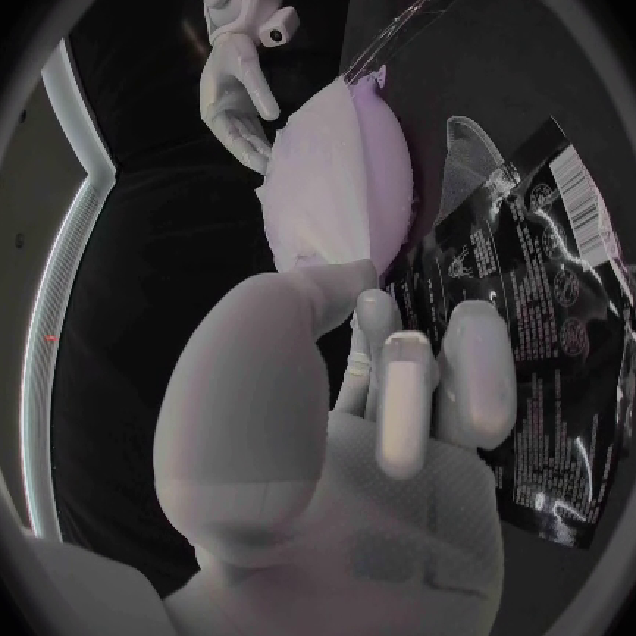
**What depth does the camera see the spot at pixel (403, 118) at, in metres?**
0.173 m

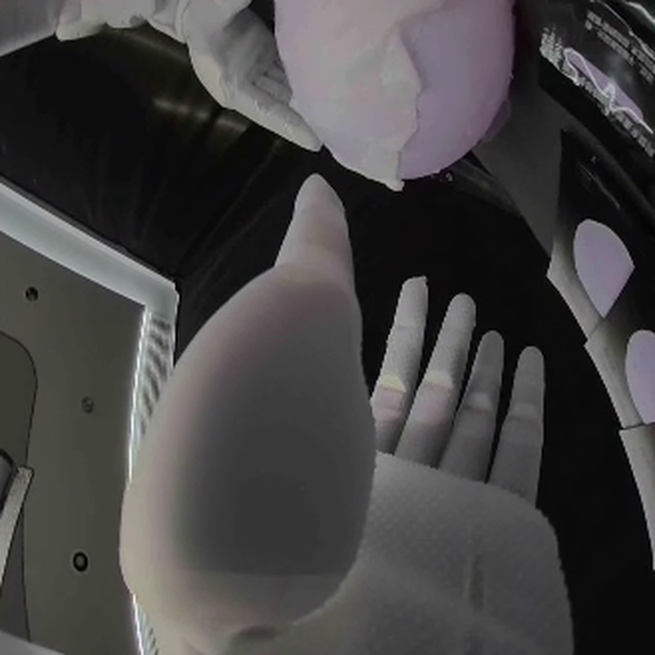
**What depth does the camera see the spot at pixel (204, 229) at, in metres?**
1.249 m

